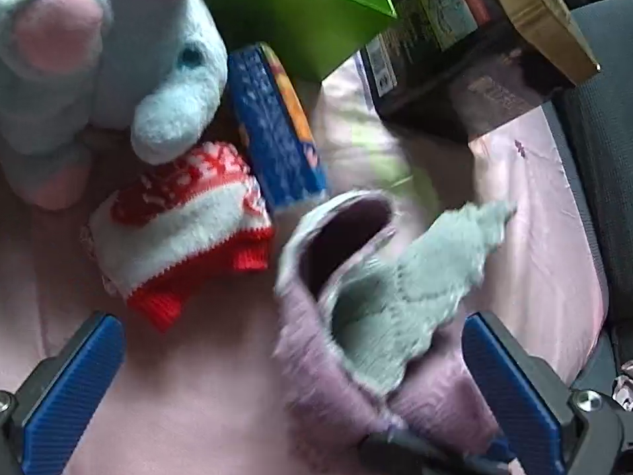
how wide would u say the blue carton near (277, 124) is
1.1 inches
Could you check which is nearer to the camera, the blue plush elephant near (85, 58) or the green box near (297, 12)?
The blue plush elephant sits closer.
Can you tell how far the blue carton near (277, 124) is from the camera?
Roughly 6.4 inches from the viewpoint.
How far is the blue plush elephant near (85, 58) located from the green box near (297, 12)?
Best guess: 4.9 inches.
